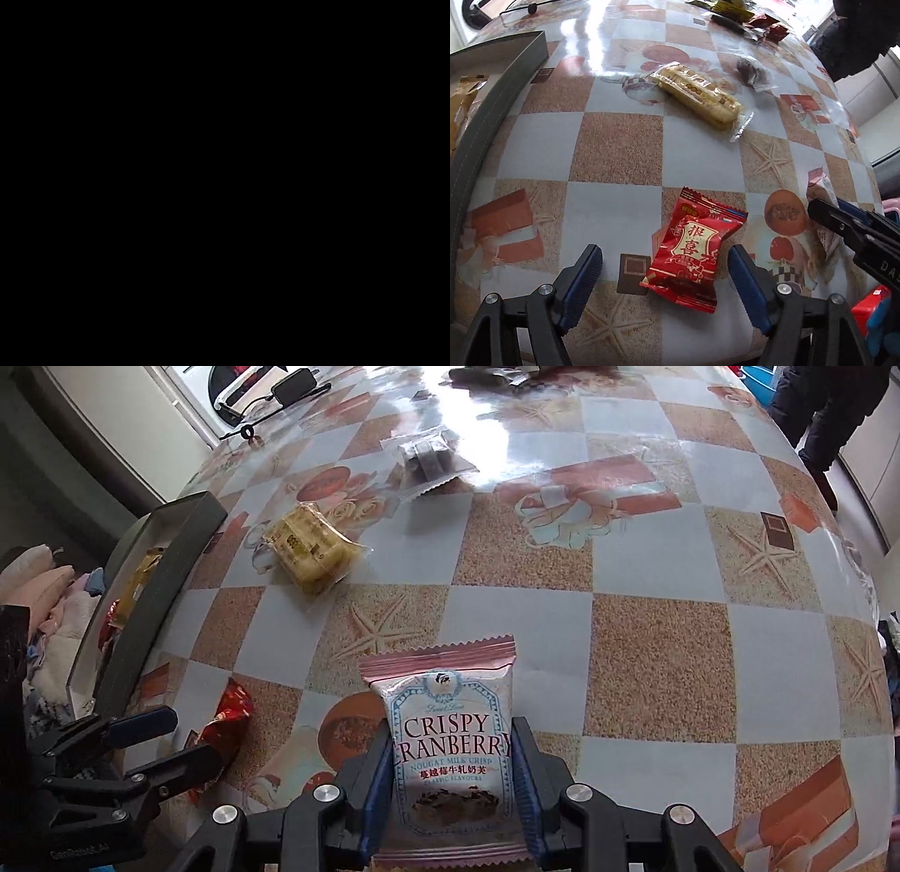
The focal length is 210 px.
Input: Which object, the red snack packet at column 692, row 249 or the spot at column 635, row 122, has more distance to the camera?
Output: The spot at column 635, row 122.
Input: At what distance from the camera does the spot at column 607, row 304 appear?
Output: Approximately 10.2 cm.
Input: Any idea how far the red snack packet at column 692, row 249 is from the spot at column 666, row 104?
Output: Approximately 12.2 cm.
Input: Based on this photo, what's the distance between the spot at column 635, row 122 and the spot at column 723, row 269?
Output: Approximately 12.8 cm.
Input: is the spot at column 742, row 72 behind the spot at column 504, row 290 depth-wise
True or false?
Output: True.
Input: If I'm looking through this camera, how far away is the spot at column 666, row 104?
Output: Approximately 17.0 cm.
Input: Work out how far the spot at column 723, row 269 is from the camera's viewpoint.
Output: Approximately 12.7 cm.
